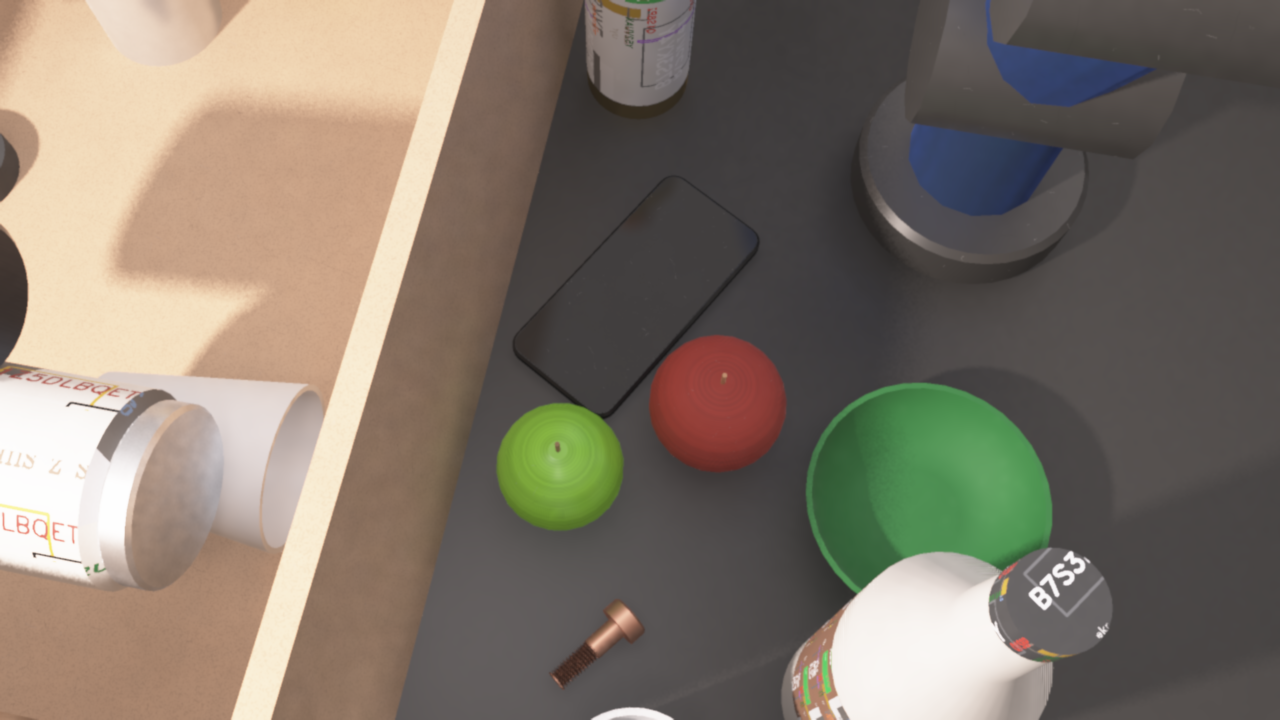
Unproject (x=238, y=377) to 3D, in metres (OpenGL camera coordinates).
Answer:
(-0.224, -0.010, -0.670)

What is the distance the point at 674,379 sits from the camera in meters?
0.62

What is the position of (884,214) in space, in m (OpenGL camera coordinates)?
(0.139, 0.083, -0.684)

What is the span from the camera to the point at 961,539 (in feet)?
2.12

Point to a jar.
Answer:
(103,480)

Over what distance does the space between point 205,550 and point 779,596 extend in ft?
1.00

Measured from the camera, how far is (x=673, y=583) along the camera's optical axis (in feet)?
2.09

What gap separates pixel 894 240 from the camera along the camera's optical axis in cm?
69.2

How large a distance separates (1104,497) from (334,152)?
1.597 ft

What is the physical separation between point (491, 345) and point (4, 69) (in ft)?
1.17

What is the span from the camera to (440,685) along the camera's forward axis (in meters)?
0.62

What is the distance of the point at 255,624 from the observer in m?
0.62

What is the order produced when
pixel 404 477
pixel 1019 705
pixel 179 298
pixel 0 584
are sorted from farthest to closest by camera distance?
pixel 179 298 > pixel 0 584 > pixel 404 477 > pixel 1019 705

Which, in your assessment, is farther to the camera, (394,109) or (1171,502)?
(394,109)

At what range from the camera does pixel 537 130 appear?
69.3cm

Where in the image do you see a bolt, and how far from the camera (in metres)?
[601, 641], 0.609 metres

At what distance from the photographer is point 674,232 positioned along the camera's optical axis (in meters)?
0.70

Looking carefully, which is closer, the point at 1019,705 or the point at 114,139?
the point at 1019,705

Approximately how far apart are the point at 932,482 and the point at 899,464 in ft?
0.07
